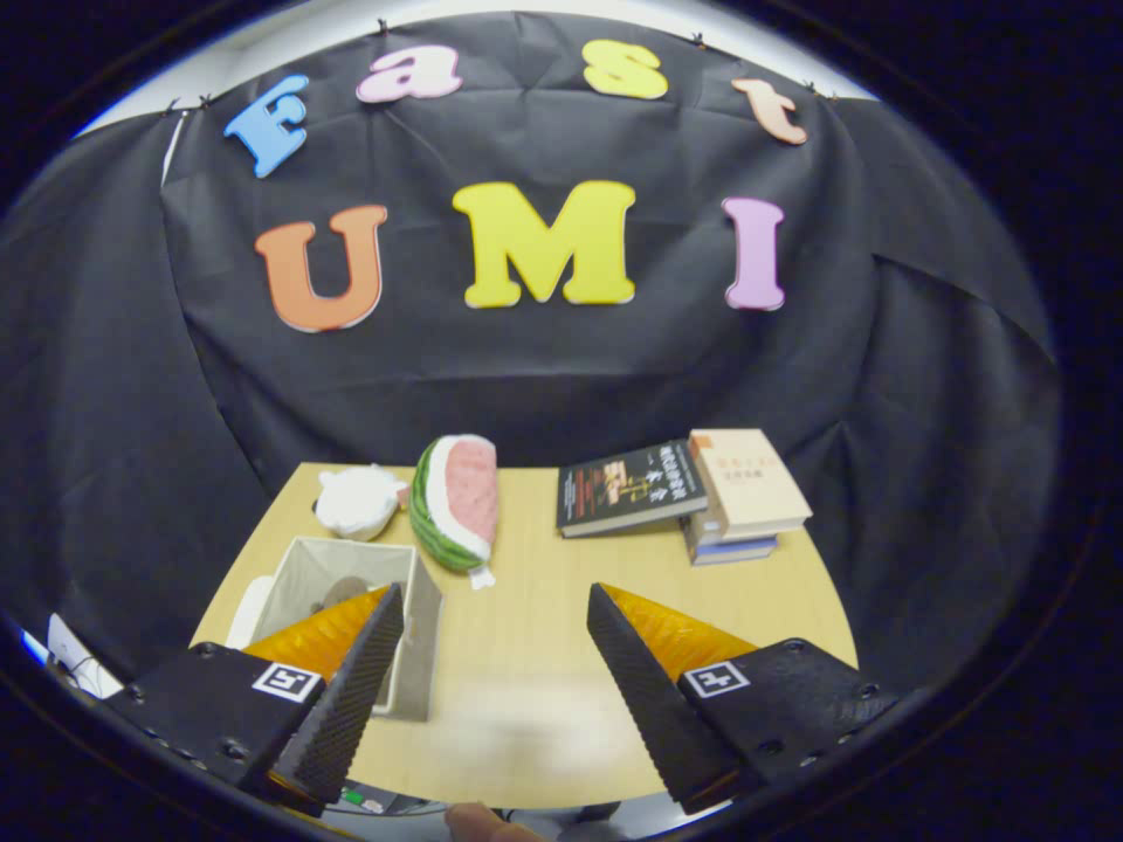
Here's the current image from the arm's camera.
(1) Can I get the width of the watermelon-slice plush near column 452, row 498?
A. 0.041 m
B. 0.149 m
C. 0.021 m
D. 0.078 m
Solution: B. 0.149 m
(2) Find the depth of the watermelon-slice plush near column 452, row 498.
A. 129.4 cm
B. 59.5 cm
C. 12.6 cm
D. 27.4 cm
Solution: B. 59.5 cm
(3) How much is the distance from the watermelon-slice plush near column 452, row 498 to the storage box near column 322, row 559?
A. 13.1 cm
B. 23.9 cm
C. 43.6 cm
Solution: B. 23.9 cm
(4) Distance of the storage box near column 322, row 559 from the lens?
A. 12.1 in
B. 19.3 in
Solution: B. 19.3 in
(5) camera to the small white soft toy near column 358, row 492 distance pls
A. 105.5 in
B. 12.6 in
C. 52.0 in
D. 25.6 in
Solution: D. 25.6 in
